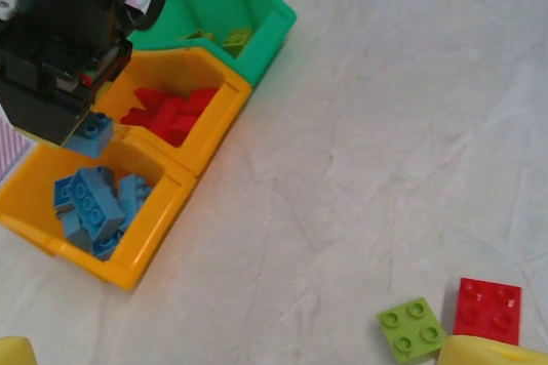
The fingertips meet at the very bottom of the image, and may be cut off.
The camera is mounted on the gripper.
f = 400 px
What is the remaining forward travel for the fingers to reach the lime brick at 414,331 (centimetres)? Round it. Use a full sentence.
Ignoring sideways offset, the lime brick at 414,331 is ahead of the fingertips along the gripper's pointing direction by 11 centimetres.

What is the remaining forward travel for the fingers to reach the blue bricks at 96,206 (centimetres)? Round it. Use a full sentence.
Ignoring sideways offset, the blue bricks at 96,206 is ahead of the fingertips along the gripper's pointing direction by 26 centimetres.

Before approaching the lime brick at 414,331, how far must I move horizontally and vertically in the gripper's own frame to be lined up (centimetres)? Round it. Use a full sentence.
To line the gripper up with the lime brick at 414,331 in its own frame, it should move 11 centimetres to the right and 10 centimetres down.

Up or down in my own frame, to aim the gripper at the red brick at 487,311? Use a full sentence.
In the gripper's frame, the vertical direction toward the red brick at 487,311 is down.

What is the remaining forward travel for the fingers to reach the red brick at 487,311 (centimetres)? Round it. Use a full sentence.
Ignoring sideways offset, the red brick at 487,311 is ahead of the fingertips along the gripper's pointing direction by 11 centimetres.

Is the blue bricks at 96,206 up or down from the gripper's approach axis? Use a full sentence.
In the gripper's frame, pointing straight at the blue bricks at 96,206 requires the gripper to move down.

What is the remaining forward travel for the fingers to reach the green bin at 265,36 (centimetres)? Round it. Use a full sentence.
Ignoring sideways offset, the green bin at 265,36 is ahead of the fingertips along the gripper's pointing direction by 41 centimetres.

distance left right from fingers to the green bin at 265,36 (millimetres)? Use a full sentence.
The lateral move that lines the hand up with the green bin at 265,36 is 36 millimetres to the right.

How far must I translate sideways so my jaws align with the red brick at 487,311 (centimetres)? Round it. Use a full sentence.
With respect to the gripper tips, the lateral displacement of the red brick at 487,311 is 15 centimetres to the right.

